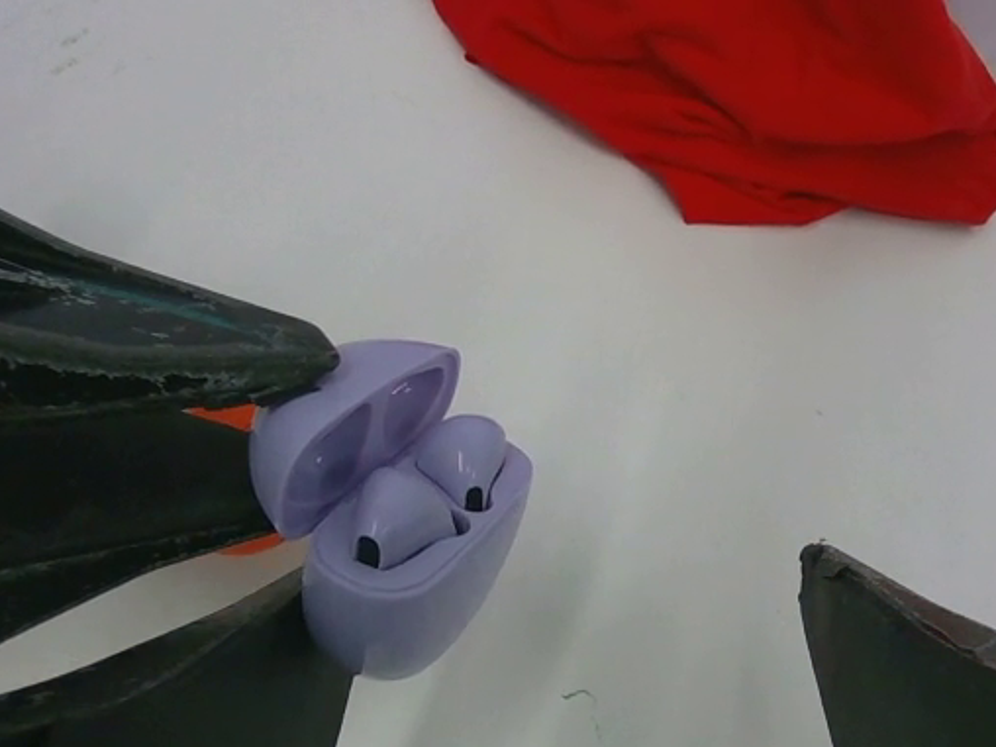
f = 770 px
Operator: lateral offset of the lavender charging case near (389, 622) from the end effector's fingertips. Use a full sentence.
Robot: I need to move sideways to line up with the lavender charging case, and the move is 0.027 m left.
